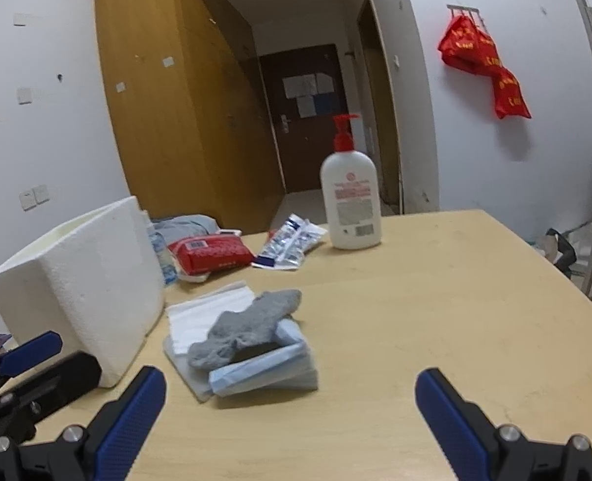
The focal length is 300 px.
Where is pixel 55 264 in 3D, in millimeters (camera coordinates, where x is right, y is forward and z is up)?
(-215, 206, -13)

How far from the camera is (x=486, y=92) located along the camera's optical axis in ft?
4.107

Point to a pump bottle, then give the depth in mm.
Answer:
(351, 193), 420 mm

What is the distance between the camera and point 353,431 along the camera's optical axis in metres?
0.178

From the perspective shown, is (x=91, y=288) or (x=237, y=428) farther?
(x=91, y=288)

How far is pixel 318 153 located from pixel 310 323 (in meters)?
3.956

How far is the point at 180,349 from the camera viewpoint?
0.898ft

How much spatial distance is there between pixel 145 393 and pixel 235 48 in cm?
320.9

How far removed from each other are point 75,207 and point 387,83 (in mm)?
2755

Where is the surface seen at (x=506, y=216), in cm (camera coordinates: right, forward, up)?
(125.7, 148.7, 18.9)

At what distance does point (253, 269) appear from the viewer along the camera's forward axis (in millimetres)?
456

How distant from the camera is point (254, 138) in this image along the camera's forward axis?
113.26 inches

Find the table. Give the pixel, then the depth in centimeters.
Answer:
[461, 301], 29.0 centimeters

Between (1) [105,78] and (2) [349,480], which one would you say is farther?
(1) [105,78]

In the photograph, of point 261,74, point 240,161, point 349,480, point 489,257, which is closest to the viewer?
point 349,480

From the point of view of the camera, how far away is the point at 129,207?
331 mm

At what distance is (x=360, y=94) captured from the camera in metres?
3.438

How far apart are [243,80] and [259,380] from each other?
3.114 meters

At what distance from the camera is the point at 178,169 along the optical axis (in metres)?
1.685
